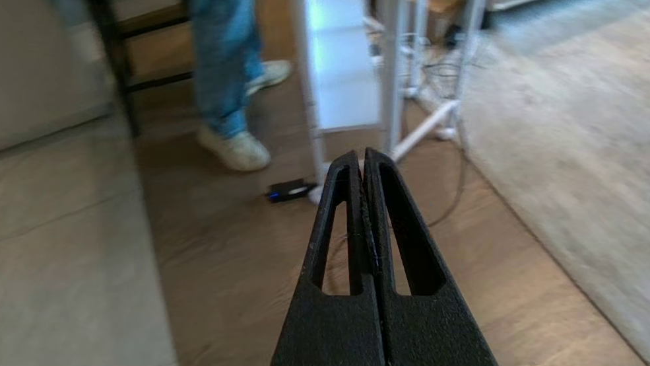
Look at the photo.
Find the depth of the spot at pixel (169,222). 1308 mm
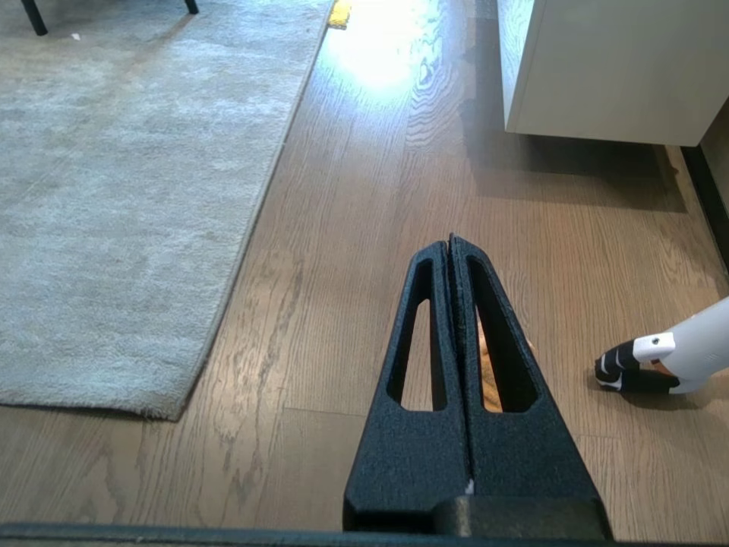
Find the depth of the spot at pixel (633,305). 832 mm
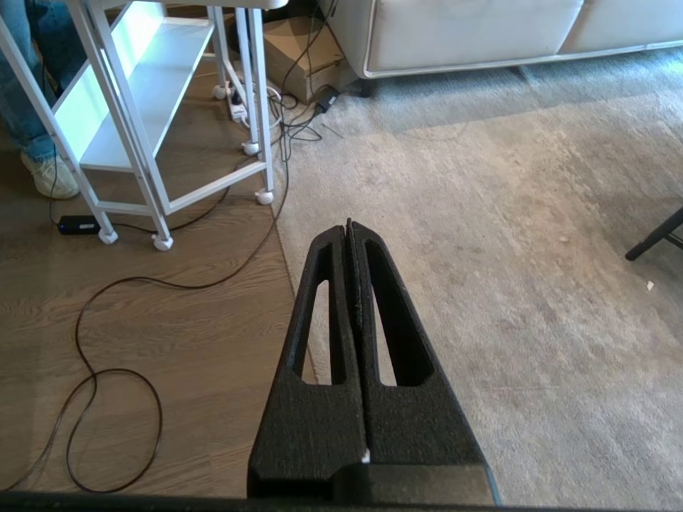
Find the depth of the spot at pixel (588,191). 1543 mm
